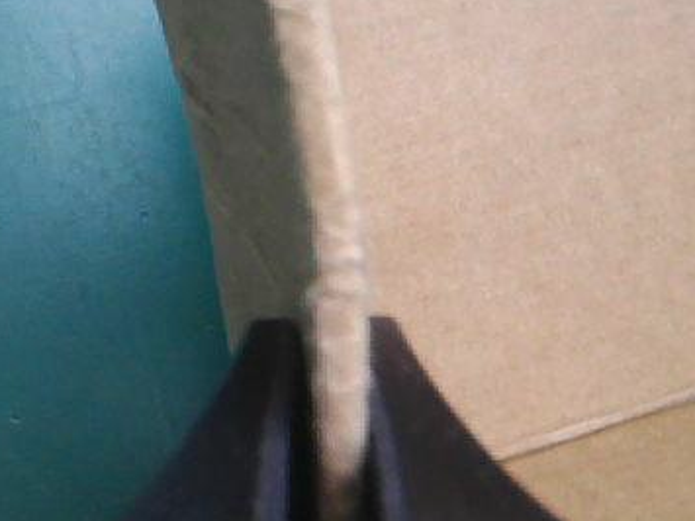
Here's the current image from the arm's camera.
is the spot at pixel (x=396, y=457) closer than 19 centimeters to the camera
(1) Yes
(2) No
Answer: (1) Yes
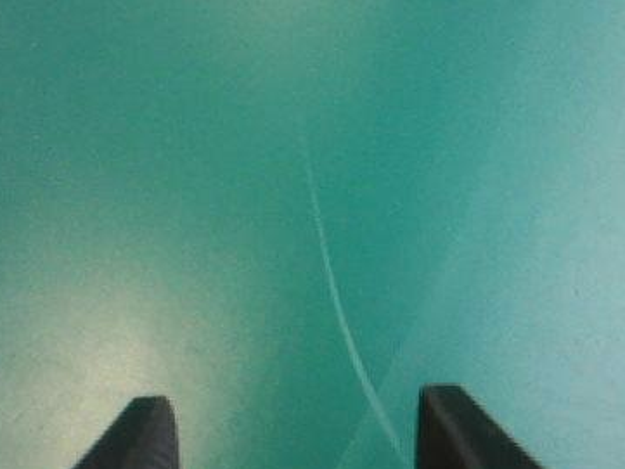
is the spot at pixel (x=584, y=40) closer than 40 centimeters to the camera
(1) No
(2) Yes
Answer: (2) Yes
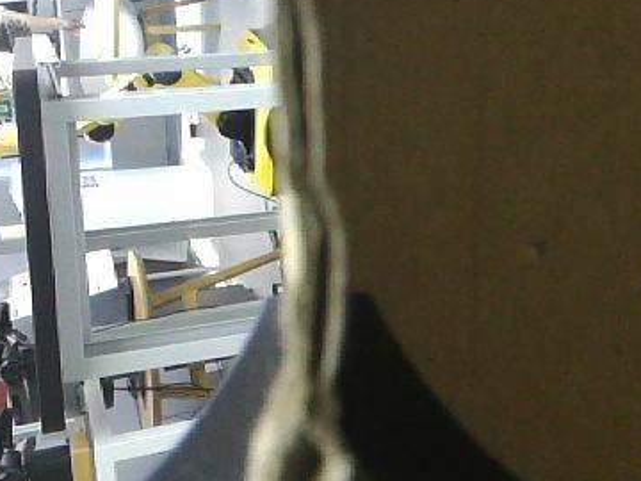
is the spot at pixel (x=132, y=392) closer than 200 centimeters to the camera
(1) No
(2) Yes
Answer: (1) No
